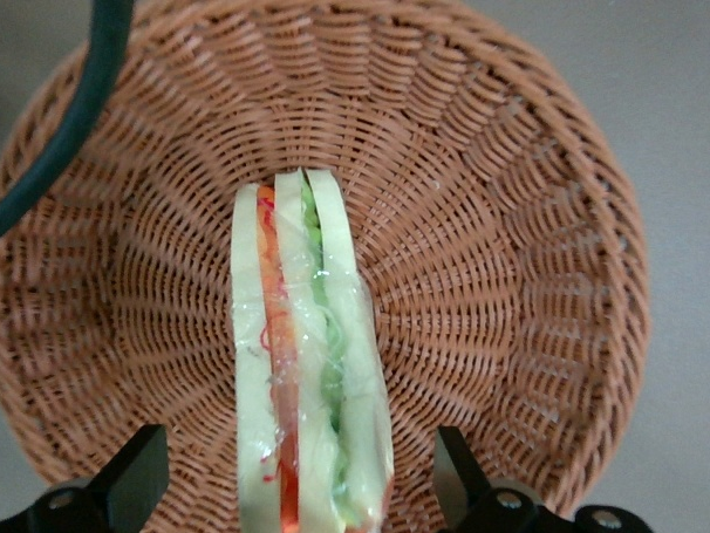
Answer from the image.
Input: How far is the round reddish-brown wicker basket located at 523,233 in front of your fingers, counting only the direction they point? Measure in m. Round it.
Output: About 0.06m.
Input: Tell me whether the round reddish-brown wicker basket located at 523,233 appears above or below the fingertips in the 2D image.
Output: The round reddish-brown wicker basket located at 523,233 appears above the fingertips in the 2D image.
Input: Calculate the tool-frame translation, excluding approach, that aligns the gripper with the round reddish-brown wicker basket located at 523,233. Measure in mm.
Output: The gripper should go 99mm to the right and 68mm up.
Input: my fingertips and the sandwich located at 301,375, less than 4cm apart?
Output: yes
